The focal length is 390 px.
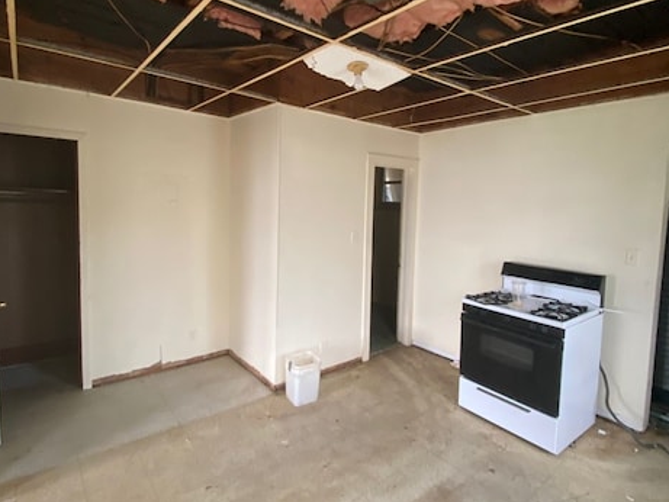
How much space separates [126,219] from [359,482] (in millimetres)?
2722

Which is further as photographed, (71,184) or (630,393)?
(71,184)

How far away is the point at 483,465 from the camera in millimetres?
2495

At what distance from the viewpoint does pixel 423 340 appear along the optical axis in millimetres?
4298

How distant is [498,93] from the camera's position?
2.75 meters

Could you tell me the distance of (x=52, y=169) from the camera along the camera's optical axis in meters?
3.83

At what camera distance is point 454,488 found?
2293mm

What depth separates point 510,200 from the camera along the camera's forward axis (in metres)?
3.44

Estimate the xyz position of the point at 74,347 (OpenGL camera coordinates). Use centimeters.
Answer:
(-253, -93, -394)

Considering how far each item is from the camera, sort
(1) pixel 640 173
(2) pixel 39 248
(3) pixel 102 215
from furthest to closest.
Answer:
(2) pixel 39 248 → (3) pixel 102 215 → (1) pixel 640 173

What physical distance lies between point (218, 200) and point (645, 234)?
3.55 m

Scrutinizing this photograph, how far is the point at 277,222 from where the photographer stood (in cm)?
317

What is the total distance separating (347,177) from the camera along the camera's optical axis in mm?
3557

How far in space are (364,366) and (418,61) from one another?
280 centimetres

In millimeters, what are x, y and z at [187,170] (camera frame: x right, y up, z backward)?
(-1363, 762, -3646)

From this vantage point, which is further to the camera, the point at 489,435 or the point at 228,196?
the point at 228,196

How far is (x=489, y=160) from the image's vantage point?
357 cm

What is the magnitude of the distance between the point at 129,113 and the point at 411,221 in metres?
2.85

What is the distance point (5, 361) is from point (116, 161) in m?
2.24

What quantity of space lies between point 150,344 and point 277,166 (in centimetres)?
203

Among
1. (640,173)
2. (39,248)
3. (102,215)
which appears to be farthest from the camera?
(39,248)

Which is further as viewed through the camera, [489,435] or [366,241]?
[366,241]

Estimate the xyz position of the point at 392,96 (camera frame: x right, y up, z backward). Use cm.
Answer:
(45, 121, -296)
